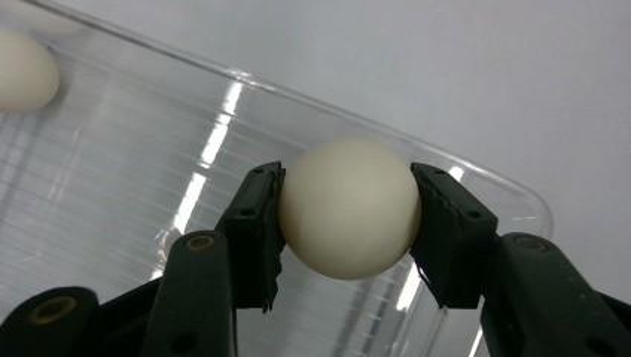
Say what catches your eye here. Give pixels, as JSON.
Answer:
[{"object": "ball", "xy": [347, 207]}]

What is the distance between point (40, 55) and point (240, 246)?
16.4 cm

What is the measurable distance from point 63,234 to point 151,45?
0.115 m

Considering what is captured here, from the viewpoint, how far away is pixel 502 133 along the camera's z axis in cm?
17.3

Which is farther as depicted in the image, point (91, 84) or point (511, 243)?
point (91, 84)

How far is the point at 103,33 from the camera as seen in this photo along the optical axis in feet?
0.587

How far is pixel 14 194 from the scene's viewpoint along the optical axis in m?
0.178

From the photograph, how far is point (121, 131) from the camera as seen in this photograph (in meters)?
0.177

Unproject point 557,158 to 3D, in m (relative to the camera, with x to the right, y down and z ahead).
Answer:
(0.130, -0.011, 0.173)

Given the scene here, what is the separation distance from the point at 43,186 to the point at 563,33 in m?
0.297

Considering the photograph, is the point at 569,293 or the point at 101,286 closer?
the point at 569,293

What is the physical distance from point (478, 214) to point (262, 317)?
0.138 meters

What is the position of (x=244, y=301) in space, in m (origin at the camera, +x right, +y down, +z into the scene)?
(-0.017, 0.029, 0.076)

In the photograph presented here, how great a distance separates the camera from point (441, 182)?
0.286ft

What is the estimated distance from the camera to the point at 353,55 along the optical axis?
0.577ft

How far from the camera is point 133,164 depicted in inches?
6.95

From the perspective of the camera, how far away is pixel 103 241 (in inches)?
6.94
